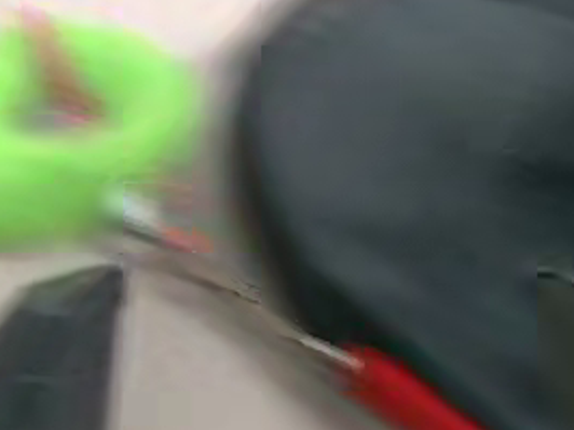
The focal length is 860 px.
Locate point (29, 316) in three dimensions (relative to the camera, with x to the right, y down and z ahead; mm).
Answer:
(-25, 10, 82)

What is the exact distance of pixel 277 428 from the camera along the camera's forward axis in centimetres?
17.9

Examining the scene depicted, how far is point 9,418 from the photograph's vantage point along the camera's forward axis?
6.8 cm

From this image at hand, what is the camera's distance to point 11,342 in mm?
77

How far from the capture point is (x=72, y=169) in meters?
0.188

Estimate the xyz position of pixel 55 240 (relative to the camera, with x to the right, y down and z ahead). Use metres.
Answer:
(-0.054, 0.006, 0.196)

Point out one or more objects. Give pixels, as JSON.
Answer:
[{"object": "ring", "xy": [35, 135]}]

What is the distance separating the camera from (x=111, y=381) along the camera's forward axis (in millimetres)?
96

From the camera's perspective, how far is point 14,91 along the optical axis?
0.665 feet

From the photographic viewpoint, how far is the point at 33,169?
0.185 m

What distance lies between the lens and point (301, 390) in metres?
0.186
